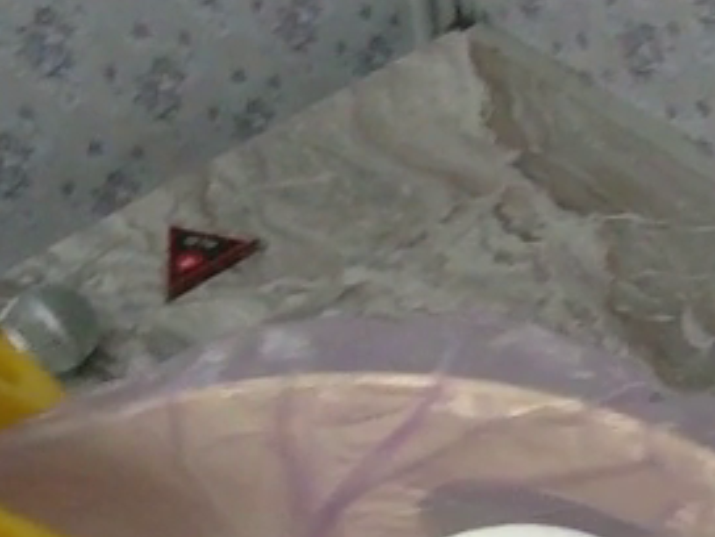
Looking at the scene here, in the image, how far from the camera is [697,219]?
616 mm

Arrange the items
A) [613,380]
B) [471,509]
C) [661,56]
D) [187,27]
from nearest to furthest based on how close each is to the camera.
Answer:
[613,380]
[471,509]
[661,56]
[187,27]

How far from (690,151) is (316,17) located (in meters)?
0.301

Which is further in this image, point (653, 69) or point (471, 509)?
point (653, 69)

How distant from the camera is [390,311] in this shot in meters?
0.603

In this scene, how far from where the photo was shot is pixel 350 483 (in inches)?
7.88

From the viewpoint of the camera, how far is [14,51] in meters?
0.678

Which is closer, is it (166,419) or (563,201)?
(166,419)

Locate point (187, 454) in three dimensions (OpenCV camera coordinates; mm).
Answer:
(-31, 34, 195)

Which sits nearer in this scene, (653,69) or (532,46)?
(653,69)

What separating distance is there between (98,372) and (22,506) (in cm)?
42.2

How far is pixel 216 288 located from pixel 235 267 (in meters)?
0.019

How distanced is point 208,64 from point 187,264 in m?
0.180

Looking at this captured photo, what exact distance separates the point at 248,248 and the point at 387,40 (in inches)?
10.66

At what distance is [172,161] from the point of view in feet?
2.579

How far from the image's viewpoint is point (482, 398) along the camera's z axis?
17.8 centimetres

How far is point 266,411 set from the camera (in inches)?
7.46

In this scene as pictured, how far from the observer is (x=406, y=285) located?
0.616m

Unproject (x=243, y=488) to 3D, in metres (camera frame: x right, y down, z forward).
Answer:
(-0.021, 0.043, 0.201)

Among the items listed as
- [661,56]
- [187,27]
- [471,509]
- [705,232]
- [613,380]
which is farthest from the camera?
[187,27]

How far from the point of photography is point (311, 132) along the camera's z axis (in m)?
0.736

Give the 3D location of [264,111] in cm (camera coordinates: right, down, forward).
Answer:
(-6.8, -11.8, 81.3)

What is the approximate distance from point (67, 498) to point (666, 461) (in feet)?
0.357
